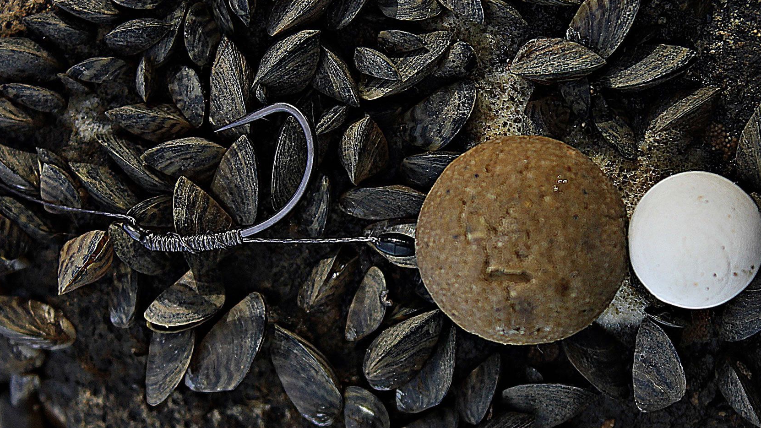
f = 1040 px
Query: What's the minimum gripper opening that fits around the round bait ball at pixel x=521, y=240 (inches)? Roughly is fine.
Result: About 1 inch
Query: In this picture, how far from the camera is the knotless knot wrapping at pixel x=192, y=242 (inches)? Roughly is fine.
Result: About 5 inches
